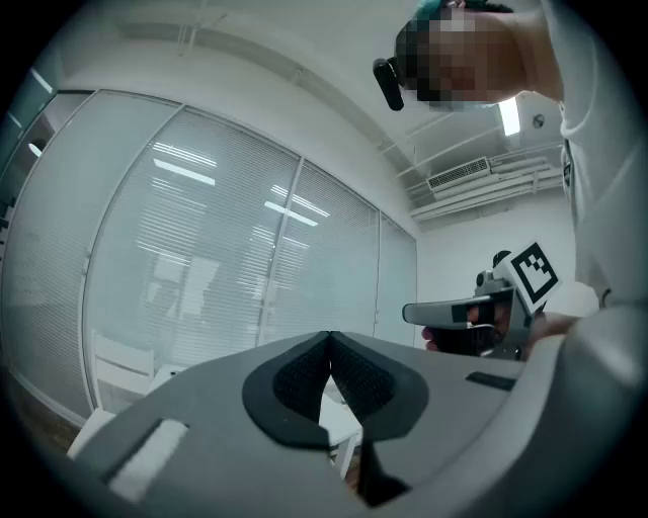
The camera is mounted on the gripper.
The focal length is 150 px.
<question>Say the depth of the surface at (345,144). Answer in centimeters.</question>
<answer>I'd estimate 172.8cm.</answer>
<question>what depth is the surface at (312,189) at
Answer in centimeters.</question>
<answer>Approximately 127.4cm.</answer>
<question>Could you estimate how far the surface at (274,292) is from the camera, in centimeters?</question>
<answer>Depth: 95.6cm.</answer>
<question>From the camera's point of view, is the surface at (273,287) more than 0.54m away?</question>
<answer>yes</answer>
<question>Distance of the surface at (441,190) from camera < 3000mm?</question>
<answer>yes</answer>
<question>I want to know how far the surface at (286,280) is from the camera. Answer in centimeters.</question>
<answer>Approximately 101.5cm.</answer>
